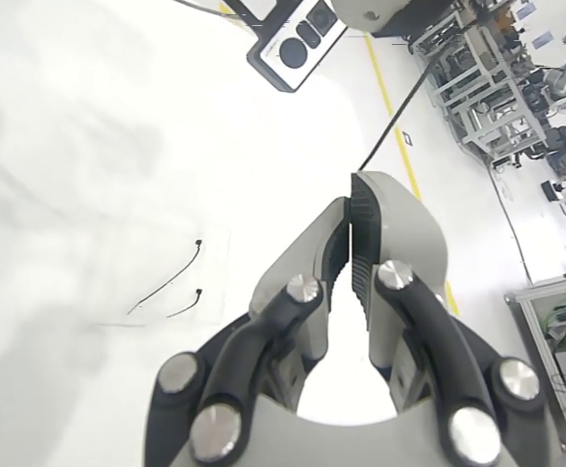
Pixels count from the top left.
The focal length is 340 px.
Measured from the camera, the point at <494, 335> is 2.51 m away.
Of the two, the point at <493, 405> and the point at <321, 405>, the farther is the point at <321, 405>.
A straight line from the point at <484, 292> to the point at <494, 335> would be 0.33 m long.
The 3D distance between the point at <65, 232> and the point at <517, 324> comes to 3.63 m.
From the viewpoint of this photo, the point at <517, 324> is 2.92 m away.
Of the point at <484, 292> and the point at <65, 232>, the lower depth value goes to the point at <65, 232>.
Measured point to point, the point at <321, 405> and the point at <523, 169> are 5.86 m apart.
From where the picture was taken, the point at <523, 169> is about 4.70 m away.
